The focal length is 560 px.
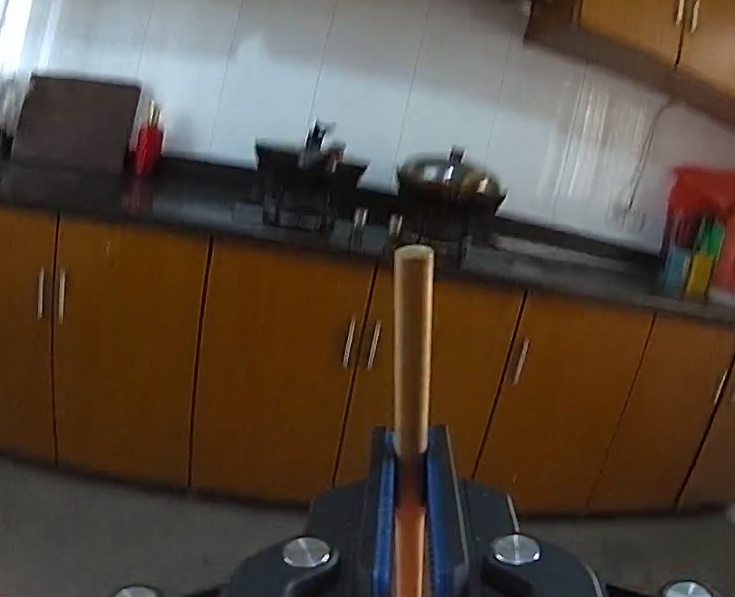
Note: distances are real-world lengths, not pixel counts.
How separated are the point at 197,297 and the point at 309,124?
75.5cm

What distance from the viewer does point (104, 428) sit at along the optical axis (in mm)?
1311

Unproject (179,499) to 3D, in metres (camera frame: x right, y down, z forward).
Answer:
(-0.523, 0.547, 1.404)

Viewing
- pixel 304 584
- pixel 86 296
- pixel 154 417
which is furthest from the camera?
pixel 154 417

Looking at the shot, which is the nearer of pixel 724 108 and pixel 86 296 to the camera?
pixel 86 296

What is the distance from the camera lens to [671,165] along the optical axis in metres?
1.903

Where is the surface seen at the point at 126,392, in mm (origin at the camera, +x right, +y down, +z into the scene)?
(-606, 231, 1291)

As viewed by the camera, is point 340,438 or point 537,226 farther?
point 537,226

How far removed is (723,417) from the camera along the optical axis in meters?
1.540

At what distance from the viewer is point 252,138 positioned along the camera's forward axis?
5.607ft

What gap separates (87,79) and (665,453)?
2.216 meters

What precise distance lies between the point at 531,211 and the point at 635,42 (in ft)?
2.317

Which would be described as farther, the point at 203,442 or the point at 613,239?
the point at 613,239

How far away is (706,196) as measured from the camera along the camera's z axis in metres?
1.743

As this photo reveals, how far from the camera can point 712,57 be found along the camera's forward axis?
1.433 m

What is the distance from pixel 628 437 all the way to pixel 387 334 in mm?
823

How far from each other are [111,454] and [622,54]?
1.906m

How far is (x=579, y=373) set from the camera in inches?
56.03

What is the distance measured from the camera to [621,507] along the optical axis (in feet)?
5.229

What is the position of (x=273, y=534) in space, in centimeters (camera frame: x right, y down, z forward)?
(-25.5, 61.6, 135.6)

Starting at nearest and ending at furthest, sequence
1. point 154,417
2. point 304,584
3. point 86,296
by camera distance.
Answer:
1. point 304,584
2. point 86,296
3. point 154,417

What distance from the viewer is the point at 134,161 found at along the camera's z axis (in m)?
1.630

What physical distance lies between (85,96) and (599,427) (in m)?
1.886
